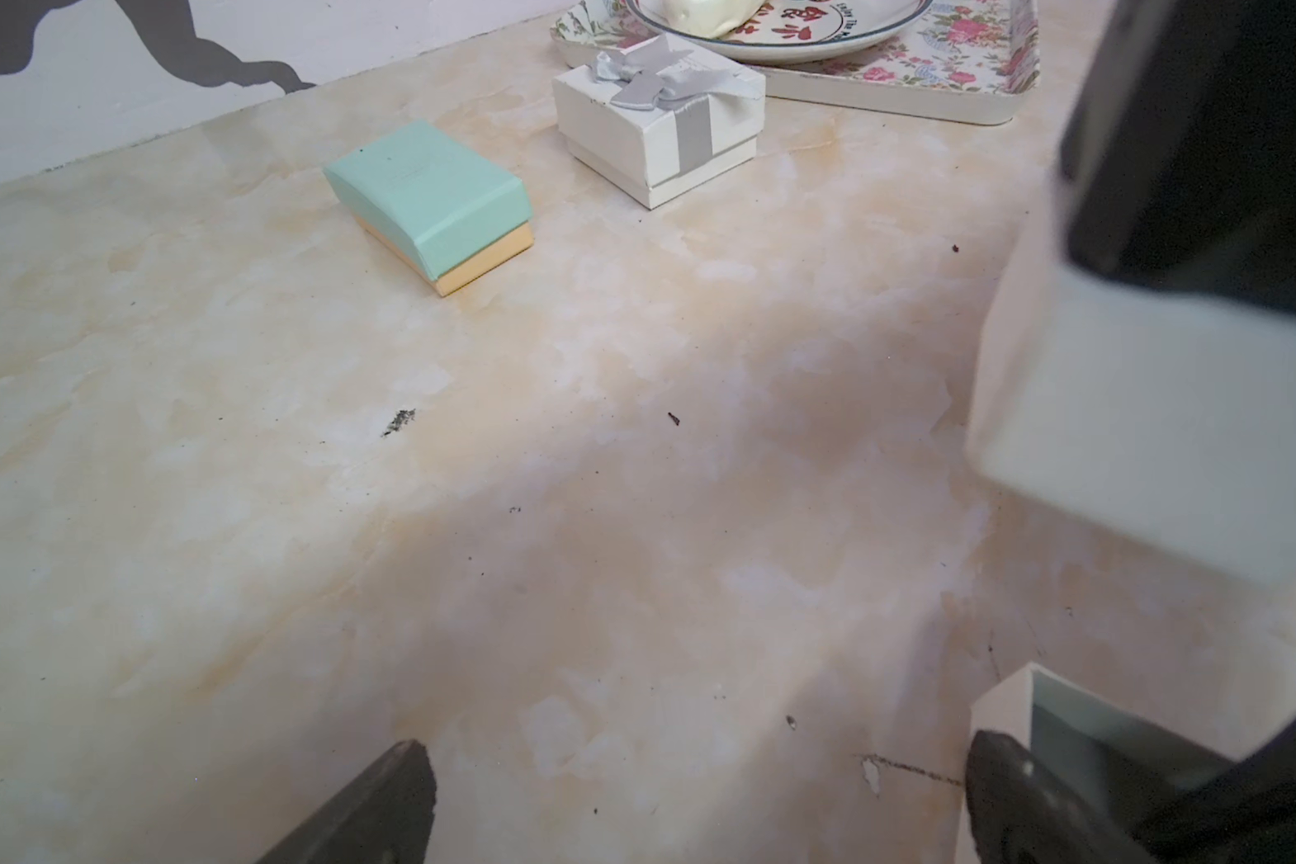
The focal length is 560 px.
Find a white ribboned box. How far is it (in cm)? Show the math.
Position in the image: (661, 148)
Edge pixels: (575, 156), (750, 68)
Size in pixels = √((750 − 575)² + (156 − 68)²) = 196 px
Physical size ≈ 9.6 cm
Distance from the camera = focal length × physical size / size in pixels = 560 × 9.6 / 196 = 27.4 cm
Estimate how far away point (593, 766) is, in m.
0.14
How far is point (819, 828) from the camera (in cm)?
12.7
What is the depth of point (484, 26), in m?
0.42
